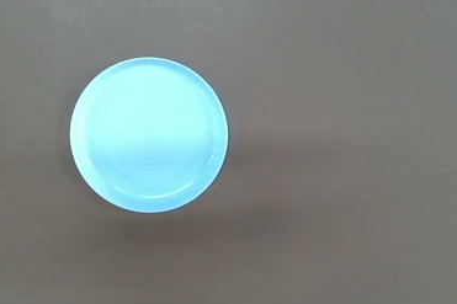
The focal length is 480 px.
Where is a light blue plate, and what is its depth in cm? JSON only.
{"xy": [147, 127], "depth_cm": 57.1}
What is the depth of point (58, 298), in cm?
61.7
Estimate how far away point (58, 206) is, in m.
0.592
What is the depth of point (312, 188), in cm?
59.6
